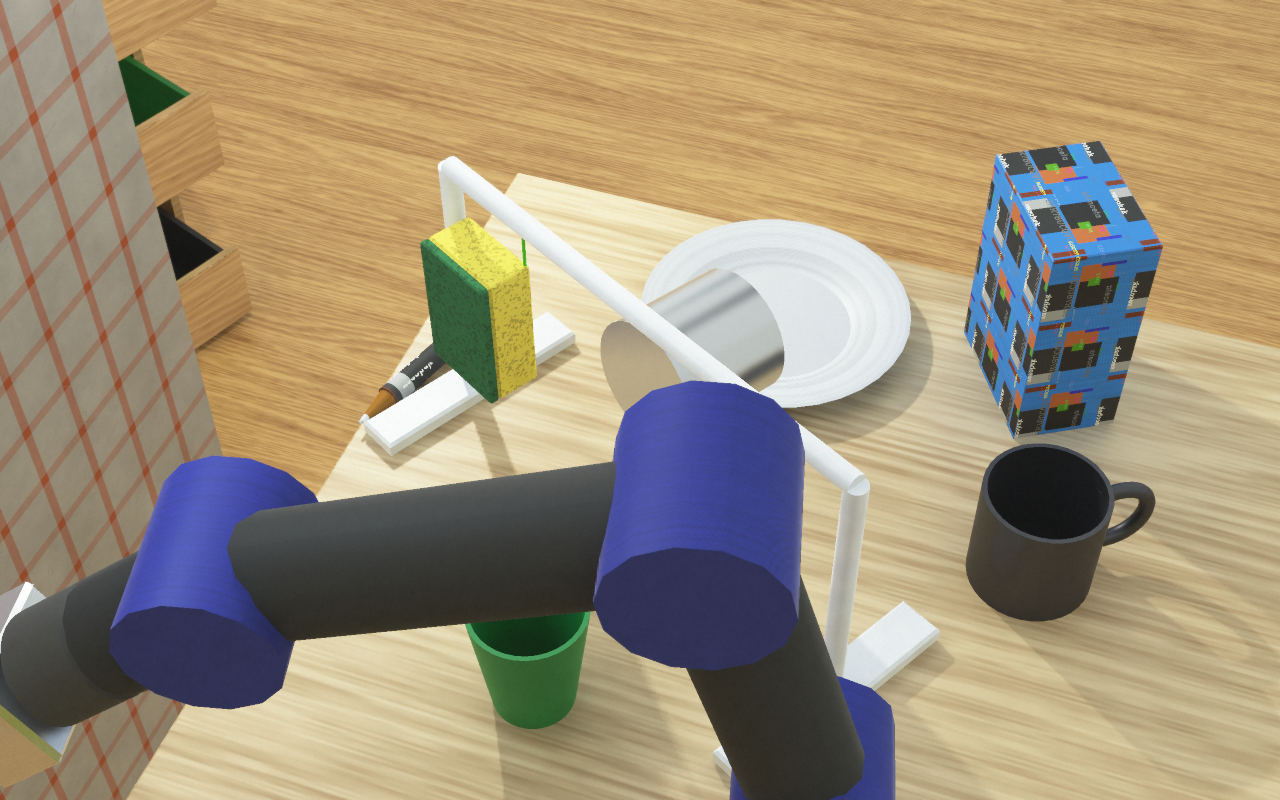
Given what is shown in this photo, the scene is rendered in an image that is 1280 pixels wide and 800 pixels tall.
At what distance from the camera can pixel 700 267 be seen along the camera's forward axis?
1.290 meters

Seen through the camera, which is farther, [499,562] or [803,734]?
[803,734]

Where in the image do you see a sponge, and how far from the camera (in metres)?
(480,309), 1.063 metres

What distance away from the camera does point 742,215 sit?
2.602 m

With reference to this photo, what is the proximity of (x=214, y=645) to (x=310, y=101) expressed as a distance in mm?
2121

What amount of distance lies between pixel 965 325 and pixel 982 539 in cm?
22.8

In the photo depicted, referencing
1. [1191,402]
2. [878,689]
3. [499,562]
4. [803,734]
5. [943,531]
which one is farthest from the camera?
[1191,402]

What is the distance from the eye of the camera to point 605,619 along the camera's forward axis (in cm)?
69.2

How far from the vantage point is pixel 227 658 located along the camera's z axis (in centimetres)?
78.2

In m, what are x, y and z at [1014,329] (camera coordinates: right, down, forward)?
(0.243, -0.046, 1.155)

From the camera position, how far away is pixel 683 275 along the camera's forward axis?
128.2cm

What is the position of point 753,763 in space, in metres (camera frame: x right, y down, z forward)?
(0.050, 0.161, 0.786)

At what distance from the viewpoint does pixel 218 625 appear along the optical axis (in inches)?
30.09

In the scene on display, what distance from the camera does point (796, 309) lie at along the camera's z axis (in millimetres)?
1270

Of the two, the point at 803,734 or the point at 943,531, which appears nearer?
the point at 803,734

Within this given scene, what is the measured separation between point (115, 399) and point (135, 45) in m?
0.548

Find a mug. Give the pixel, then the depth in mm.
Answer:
[1047,509], 1122 mm

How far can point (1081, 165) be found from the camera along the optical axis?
1132mm

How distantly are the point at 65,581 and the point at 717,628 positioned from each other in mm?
1054
